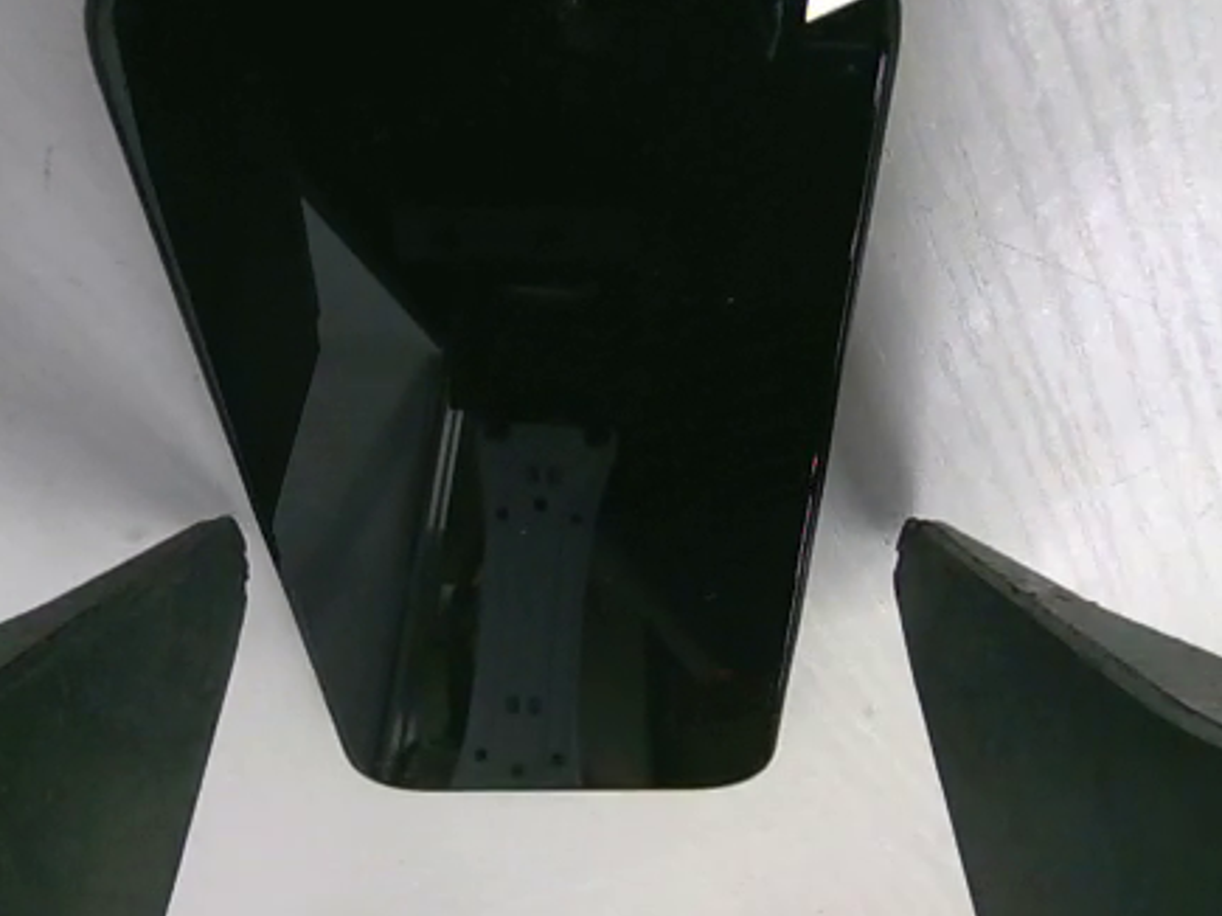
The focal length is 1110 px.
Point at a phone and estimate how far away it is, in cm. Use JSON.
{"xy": [504, 167], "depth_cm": 10.7}
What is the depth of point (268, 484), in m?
0.135
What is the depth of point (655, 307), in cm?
11.9
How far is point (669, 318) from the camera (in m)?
0.120
